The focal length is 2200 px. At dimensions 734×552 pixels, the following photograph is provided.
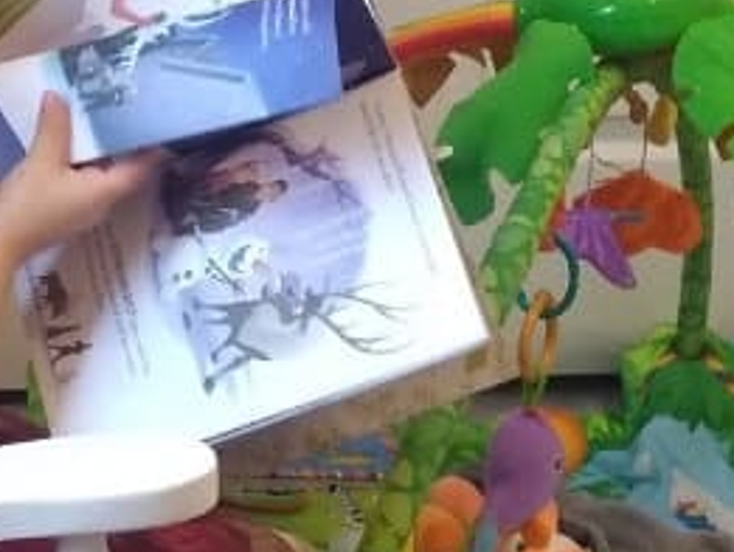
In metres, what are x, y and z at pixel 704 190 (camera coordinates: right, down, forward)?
(0.23, -0.06, 1.54)

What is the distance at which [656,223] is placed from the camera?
152 cm

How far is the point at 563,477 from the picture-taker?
170cm

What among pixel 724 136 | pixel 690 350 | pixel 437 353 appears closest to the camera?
pixel 437 353

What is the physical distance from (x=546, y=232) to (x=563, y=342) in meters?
0.83

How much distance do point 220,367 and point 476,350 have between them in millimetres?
105

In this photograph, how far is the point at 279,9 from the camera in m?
0.88

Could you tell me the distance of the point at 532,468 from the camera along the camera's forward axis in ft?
4.53

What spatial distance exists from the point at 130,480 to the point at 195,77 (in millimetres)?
199

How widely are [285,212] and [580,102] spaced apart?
390mm

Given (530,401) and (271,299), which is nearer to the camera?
(271,299)

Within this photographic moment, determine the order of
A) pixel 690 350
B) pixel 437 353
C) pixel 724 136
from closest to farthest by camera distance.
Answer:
pixel 437 353
pixel 724 136
pixel 690 350

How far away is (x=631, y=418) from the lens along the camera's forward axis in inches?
70.0

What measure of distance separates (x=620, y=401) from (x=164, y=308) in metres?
1.16

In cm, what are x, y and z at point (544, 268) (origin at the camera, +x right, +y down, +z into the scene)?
(16, -1, 206)

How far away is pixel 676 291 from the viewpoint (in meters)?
2.10

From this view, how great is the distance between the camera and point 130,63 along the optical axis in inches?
35.6

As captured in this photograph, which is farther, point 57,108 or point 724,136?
point 724,136

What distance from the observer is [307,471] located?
5.26 ft

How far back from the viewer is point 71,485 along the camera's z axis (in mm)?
754

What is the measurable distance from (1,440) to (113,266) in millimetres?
195

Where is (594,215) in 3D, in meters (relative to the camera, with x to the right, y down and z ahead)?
(0.15, -0.04, 1.47)
